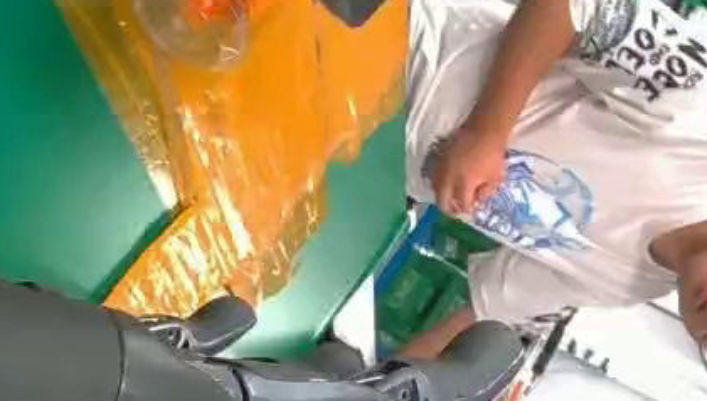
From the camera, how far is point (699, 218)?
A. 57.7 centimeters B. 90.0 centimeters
B. 90.0 centimeters
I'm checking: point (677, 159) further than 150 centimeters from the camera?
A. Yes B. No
B. No
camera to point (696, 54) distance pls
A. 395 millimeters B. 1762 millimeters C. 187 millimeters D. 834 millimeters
D. 834 millimeters
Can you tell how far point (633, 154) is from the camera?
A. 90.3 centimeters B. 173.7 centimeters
A. 90.3 centimeters
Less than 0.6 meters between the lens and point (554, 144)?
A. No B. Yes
A. No
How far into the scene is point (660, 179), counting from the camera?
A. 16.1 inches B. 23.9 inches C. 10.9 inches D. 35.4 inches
D. 35.4 inches
